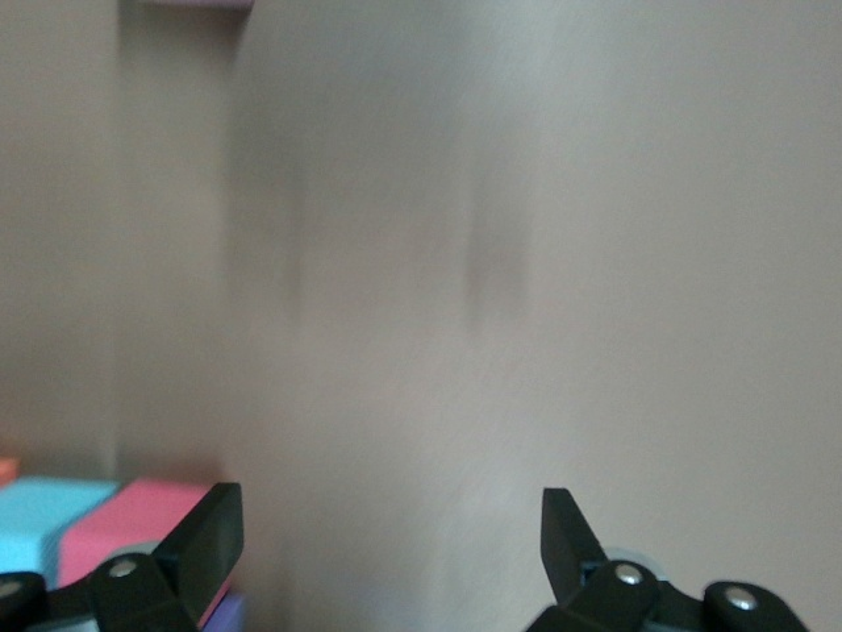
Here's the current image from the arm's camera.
Determine whether the red block at 130,532 is within 200 mm of the end-effector fingertips. yep
